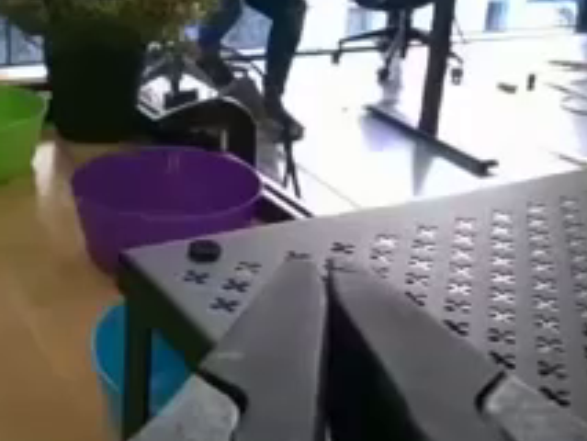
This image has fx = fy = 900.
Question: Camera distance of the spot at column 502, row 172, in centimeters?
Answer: 327.9 cm.

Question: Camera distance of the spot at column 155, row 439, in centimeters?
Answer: 6.5 cm.

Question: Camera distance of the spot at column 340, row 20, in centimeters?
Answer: 421.8 cm.

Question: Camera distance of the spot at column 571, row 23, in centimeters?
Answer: 541.4 cm.

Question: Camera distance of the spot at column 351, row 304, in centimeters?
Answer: 9.2 cm.

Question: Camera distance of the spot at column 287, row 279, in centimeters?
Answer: 9.8 cm.

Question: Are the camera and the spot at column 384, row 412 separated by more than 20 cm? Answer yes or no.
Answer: No.

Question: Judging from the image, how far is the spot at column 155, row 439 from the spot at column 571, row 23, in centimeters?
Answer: 574.0 cm.

